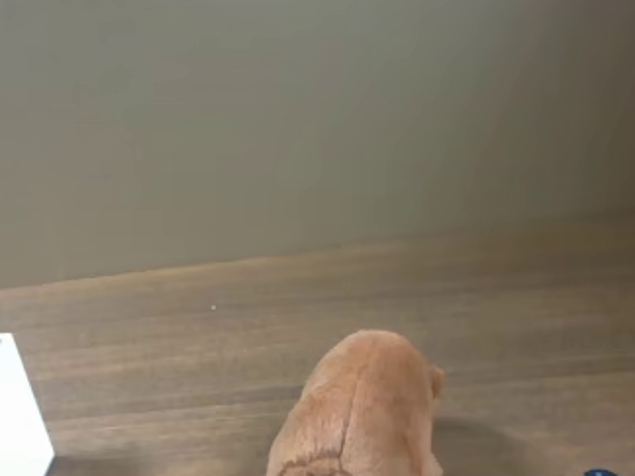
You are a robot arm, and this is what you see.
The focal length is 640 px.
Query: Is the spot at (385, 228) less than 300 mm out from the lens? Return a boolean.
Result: false
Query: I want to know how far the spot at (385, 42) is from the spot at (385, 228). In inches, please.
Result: Roughly 7 in.
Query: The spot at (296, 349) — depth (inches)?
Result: It's about 19 in away.
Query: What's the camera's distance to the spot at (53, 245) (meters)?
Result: Looks like 0.61 m.
